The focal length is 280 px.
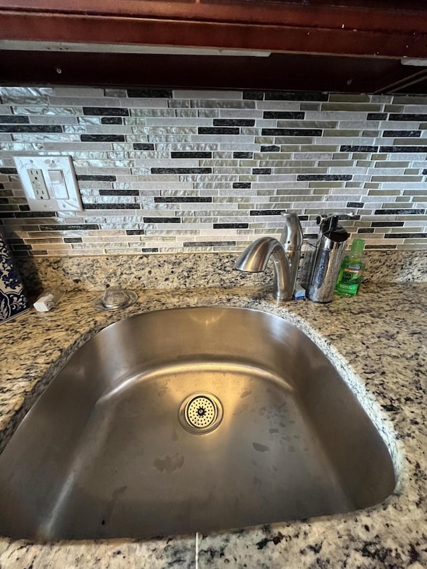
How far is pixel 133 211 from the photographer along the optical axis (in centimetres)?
76

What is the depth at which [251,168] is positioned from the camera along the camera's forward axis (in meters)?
0.73

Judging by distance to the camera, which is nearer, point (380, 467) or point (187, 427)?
point (380, 467)

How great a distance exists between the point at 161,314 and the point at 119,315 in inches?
4.4

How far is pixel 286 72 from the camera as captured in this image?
0.60 metres

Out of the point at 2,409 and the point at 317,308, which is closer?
the point at 2,409

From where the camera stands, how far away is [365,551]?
0.32 m

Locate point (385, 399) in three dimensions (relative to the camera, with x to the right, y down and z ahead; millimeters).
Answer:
(305, 203, 499)

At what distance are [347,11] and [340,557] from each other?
2.09 feet

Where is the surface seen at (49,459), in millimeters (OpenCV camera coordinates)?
(-330, 354, 569)

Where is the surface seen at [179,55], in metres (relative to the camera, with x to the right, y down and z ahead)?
(-0.06, -0.44, 0.54)

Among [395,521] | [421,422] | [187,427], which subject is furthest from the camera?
[187,427]

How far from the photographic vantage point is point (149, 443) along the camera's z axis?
665 mm

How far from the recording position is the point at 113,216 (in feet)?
2.48

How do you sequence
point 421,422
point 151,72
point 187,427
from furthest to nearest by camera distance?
1. point 187,427
2. point 151,72
3. point 421,422

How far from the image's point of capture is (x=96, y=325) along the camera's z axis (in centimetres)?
72

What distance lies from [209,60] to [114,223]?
433mm

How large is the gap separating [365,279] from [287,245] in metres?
0.33

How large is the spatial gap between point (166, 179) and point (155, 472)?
2.25 feet

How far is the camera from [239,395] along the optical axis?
0.78 metres

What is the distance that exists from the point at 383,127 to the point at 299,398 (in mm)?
736

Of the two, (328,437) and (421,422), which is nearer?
(421,422)

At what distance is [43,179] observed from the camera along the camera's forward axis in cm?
69
